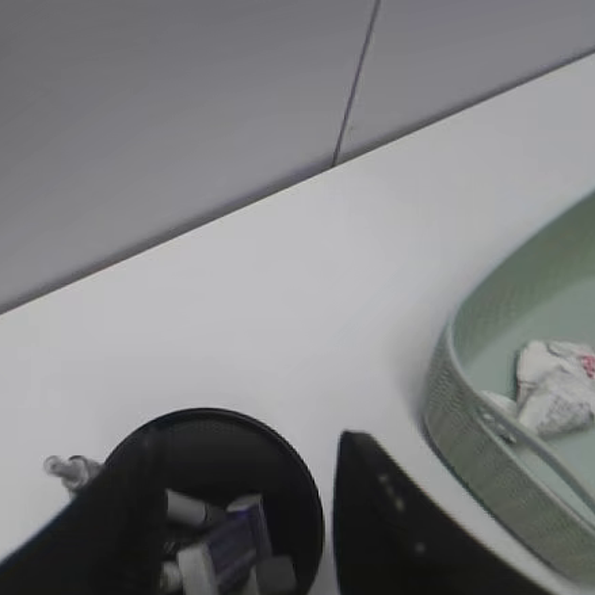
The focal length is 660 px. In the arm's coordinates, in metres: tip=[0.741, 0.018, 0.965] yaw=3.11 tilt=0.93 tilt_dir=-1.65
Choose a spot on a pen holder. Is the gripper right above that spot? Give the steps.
Pen holder: pixel (208, 522)
Spot straight below the gripper: (216, 584)
Offset right in the picture ≈ -0.004 m
Offset up in the picture ≈ 0.021 m
Picture right, in the arm's axes = (cos(yaw), sin(yaw)) = (cos(3.11), sin(3.11)) = (-1.000, 0.032)
Picture up, in the arm's axes = (-sin(yaw), cos(yaw)) = (-0.032, -1.000)
Move = offset right · picture right + offset up · picture up = -0.004 · (-1.000, 0.032) + 0.021 · (-0.032, -1.000) = (0.003, -0.021) m
Target = tip + move = (0.741, 0.018) + (0.003, -0.021) = (0.744, -0.003) m
Distance to move = √(0.003² + (-0.021)²) = 0.021 m
Lined up (within 0.02 m)? 0.021 ≥ 0.02, so no
